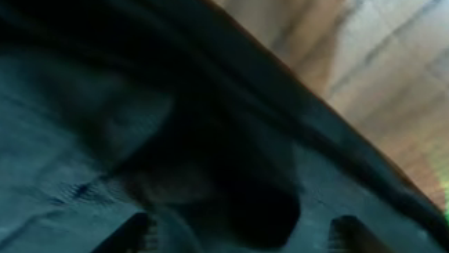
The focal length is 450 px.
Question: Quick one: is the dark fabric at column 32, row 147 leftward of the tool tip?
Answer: Yep

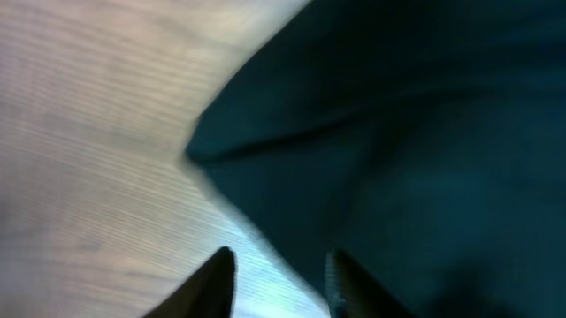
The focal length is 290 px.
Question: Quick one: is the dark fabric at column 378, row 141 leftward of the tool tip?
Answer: Nope

